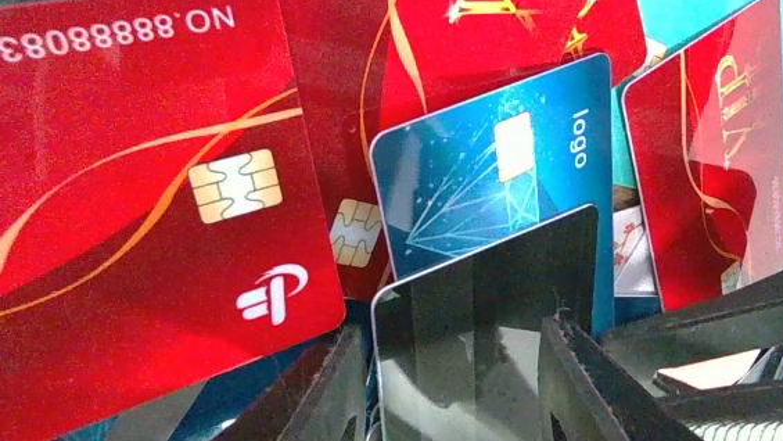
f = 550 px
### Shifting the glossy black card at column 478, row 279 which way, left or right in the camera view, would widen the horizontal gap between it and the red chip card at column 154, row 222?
Right.

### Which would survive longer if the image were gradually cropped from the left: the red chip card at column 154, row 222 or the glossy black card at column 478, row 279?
The glossy black card.

